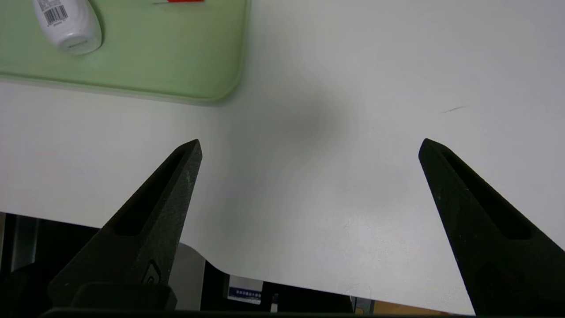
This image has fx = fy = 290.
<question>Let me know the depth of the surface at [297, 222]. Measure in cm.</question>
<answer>Looking through the camera, the surface at [297, 222] is about 28.0cm away.</answer>
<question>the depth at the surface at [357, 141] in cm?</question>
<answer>The image puts the surface at [357, 141] at a depth of 26.9cm.</answer>
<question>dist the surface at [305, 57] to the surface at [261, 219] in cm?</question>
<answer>The segment joining the surface at [305, 57] and the surface at [261, 219] has a length of 16.2cm.</answer>
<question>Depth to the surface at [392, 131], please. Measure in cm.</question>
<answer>The distance from the camera to the surface at [392, 131] comes out to 26.5cm.</answer>
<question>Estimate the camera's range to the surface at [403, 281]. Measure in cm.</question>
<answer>The distance from the camera to the surface at [403, 281] comes out to 27.2cm.</answer>
